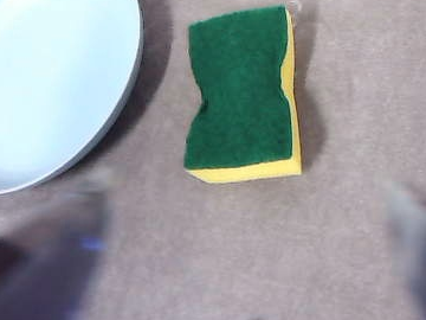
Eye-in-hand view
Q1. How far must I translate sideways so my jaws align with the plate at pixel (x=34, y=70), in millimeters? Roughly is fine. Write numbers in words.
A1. one hundred sixty-eight millimetres to the left

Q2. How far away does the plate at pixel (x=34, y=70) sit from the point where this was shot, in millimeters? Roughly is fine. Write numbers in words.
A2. four hundred twenty-one millimetres

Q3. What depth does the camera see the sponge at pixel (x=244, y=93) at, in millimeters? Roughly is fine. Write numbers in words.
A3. three hundred eleven millimetres

